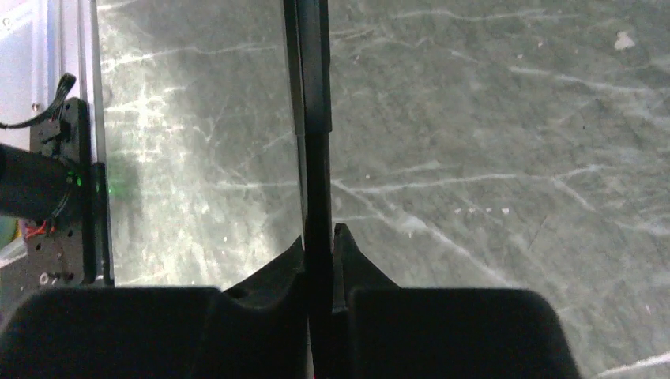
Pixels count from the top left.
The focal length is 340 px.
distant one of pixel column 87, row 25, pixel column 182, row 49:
pixel column 87, row 25
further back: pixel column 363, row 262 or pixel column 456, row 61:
pixel column 456, row 61
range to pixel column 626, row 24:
0.226 meters
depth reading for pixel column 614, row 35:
0.227 meters
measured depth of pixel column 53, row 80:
0.390 meters
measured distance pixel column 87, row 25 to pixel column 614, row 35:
0.521 meters
